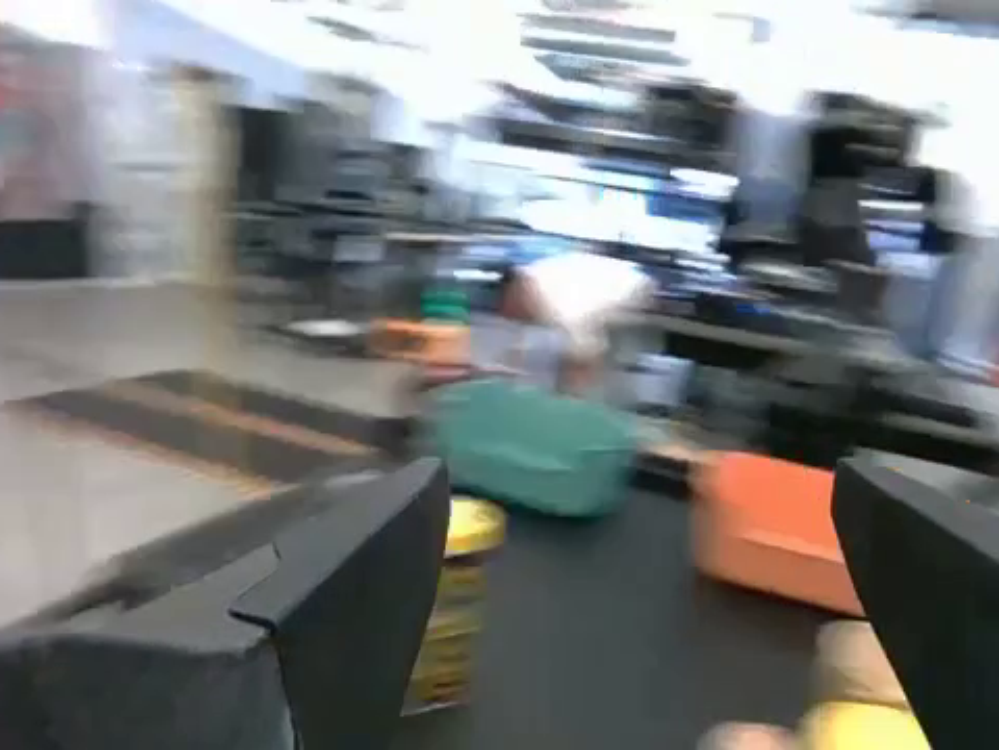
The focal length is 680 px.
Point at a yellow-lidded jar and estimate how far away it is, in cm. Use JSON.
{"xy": [438, 686], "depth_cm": 37.6}
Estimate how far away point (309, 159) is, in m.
4.19
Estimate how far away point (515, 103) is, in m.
4.26
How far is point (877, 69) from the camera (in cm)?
329.0
